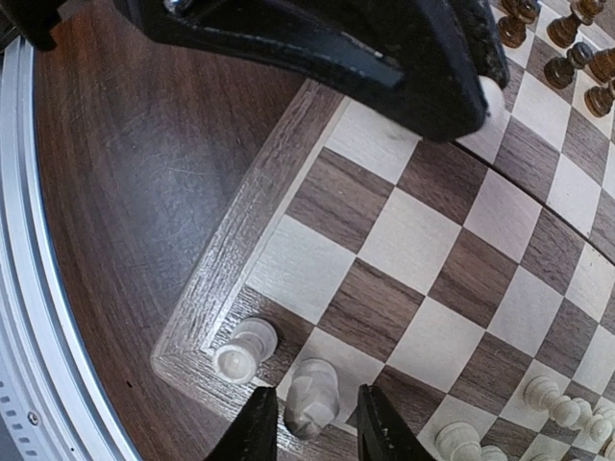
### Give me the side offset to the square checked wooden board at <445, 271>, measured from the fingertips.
Right 4.8 cm

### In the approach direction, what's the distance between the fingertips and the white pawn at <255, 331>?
2.1 cm

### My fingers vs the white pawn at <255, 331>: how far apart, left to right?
Left 2.1 cm

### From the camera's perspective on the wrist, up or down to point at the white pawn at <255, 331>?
Up

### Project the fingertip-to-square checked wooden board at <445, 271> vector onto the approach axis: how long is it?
3.7 cm

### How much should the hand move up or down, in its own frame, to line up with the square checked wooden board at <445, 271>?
Up 2.6 cm

